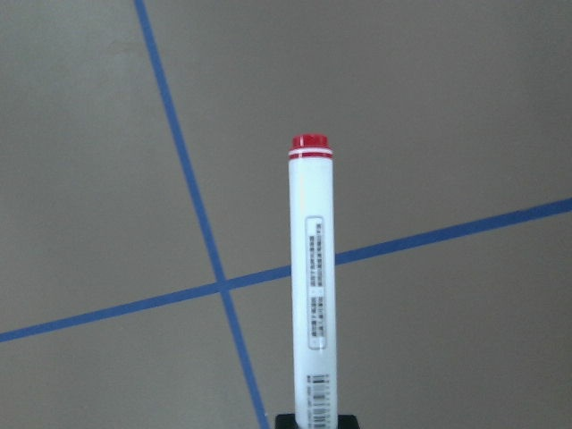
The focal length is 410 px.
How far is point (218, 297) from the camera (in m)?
0.396
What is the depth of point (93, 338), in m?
0.436
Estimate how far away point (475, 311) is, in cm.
33.9
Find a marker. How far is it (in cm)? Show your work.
Location: (310, 152)
Edges: (292, 282), (333, 281)
Apparent size = sqrt((333 - 292)^2 + (282 - 281)^2) = 41 px
Real size ≈ 1.3 cm
Distance = focal length * real size / apparent size = 410 * 1.3 / 41 = 13.0 cm
